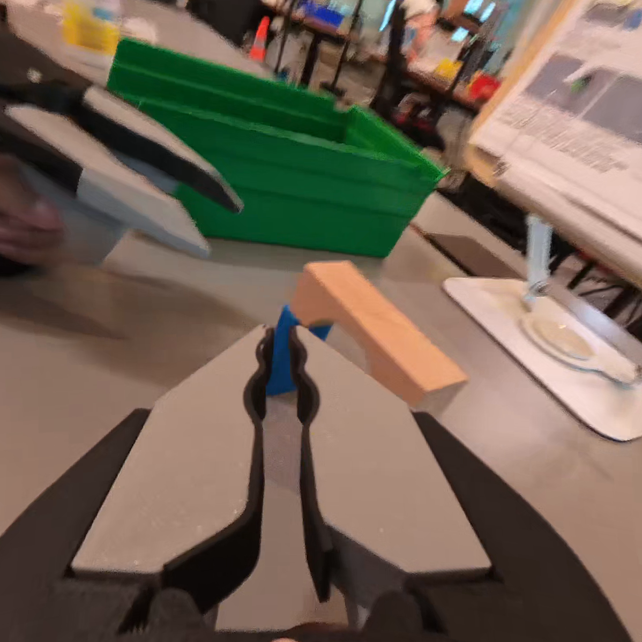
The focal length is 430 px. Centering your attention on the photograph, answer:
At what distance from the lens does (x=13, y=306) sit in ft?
0.807

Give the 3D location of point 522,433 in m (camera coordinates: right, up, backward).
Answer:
(0.147, -0.087, -0.326)

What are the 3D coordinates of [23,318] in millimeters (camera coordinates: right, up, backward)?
(-177, 0, -242)

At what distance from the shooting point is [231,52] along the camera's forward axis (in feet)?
4.091

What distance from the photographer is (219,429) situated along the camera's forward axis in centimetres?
8.6

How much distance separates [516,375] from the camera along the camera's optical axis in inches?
15.37

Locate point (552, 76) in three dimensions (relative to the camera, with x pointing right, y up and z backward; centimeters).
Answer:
(18.8, 19.6, -40.6)

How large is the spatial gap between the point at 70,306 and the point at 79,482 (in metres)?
0.228

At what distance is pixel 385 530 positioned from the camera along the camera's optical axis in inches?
2.64

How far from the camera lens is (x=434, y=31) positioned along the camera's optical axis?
3.231m

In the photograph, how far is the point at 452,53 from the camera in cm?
328.6

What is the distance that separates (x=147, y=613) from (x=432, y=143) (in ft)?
10.082

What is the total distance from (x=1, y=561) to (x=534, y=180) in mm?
415

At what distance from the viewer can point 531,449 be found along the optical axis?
314 millimetres

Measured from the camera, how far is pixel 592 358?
0.456 meters
